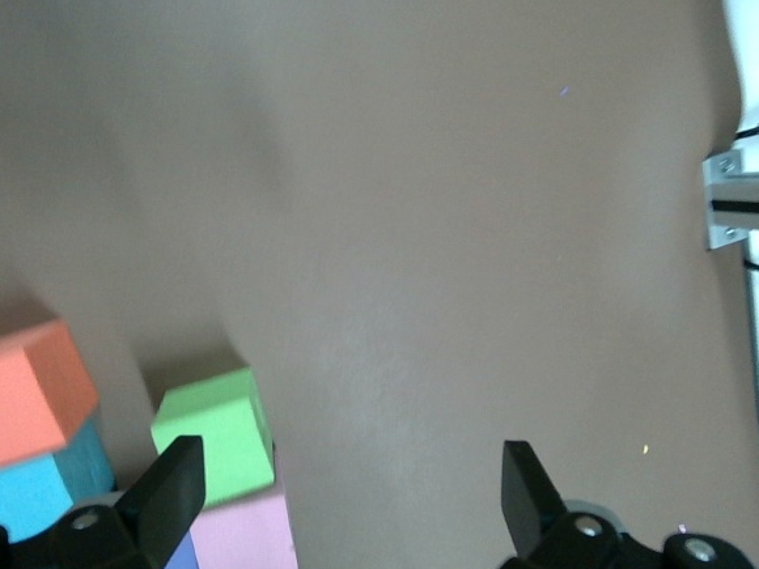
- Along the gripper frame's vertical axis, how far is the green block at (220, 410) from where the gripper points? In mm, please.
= down by 28
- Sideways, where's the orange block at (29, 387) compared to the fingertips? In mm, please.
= left by 182
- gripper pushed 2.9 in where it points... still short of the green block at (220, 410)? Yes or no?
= Yes.
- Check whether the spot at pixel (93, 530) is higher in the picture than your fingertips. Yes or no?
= No.
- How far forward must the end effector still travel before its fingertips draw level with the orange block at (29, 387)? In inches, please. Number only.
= 4.2
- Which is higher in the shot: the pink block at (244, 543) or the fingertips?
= The fingertips.
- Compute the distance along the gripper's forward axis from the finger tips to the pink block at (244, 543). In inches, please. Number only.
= 5.7
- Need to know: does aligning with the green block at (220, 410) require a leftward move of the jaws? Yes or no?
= Yes.
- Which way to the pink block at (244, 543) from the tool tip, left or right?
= left
